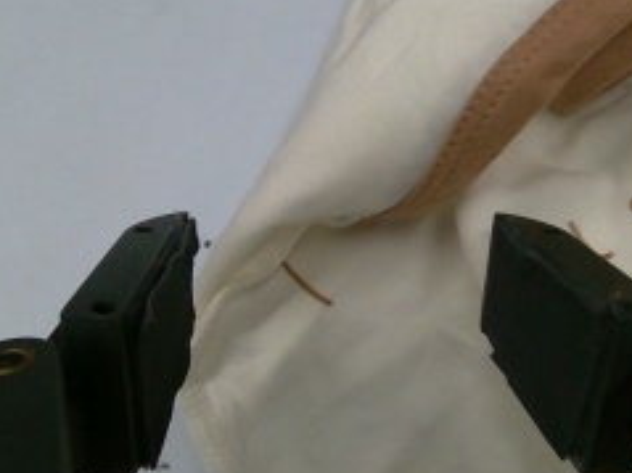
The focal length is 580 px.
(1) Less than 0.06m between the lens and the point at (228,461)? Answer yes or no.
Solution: No.
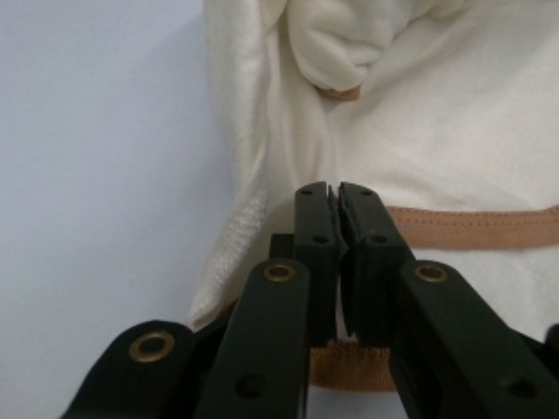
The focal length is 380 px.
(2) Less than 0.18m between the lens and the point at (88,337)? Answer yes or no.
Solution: Yes.
